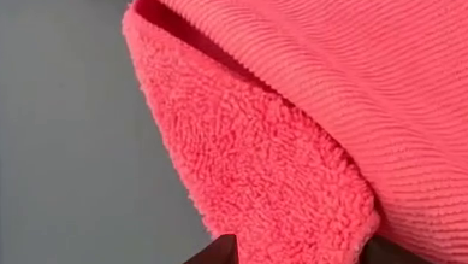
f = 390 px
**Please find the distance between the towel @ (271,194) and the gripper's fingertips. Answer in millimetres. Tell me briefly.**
Measured from the fingertips, the towel @ (271,194) is 20 mm away.

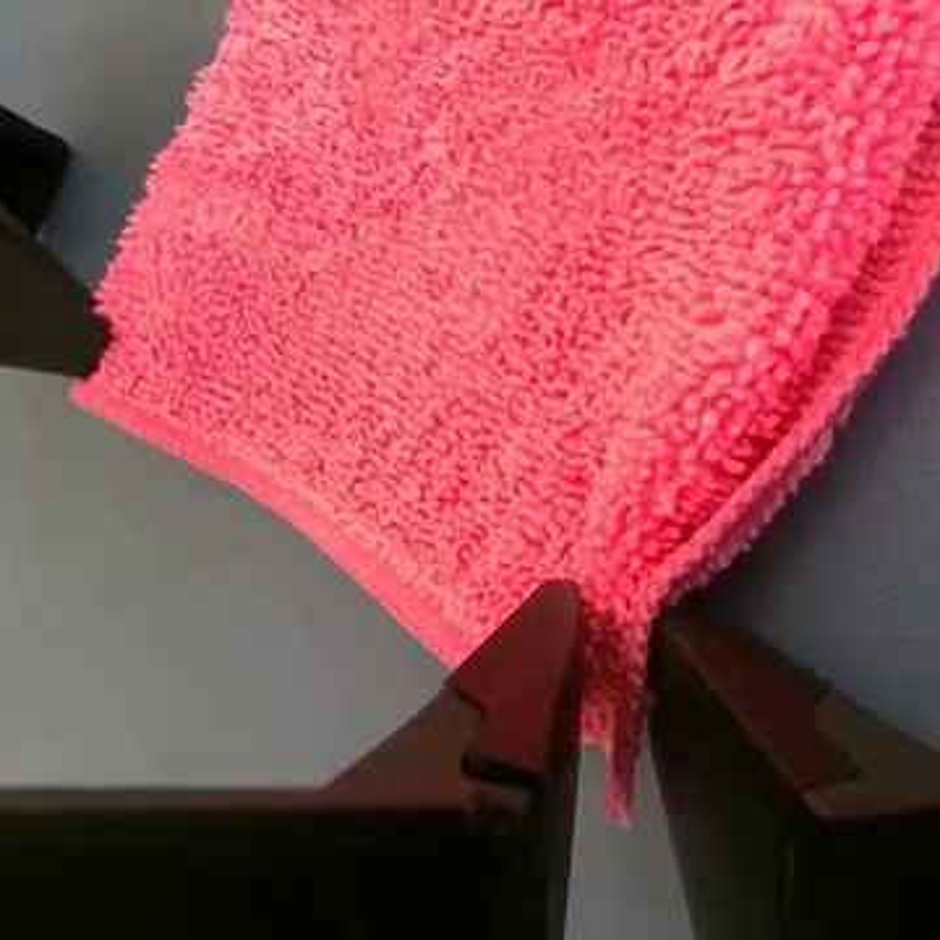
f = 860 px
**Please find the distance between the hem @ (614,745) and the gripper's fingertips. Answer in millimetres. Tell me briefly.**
Measured from the fingertips, the hem @ (614,745) is 16 mm away.

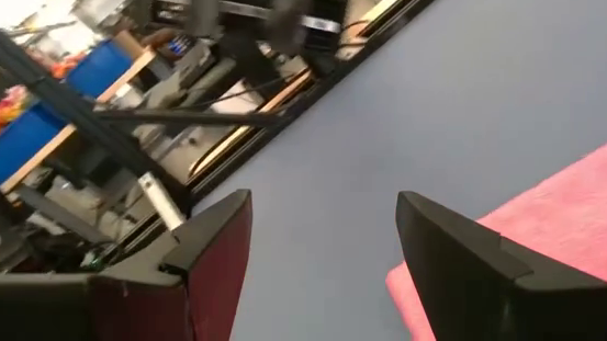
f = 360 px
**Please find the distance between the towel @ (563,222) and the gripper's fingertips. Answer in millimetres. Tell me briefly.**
Measured from the fingertips, the towel @ (563,222) is 242 mm away.

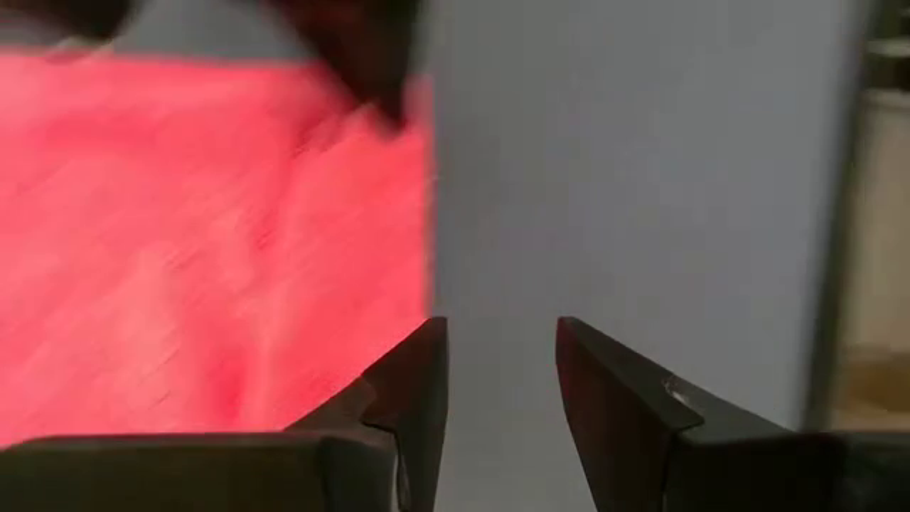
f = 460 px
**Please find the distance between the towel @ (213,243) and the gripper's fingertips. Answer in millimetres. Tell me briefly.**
Measured from the fingertips, the towel @ (213,243) is 125 mm away.

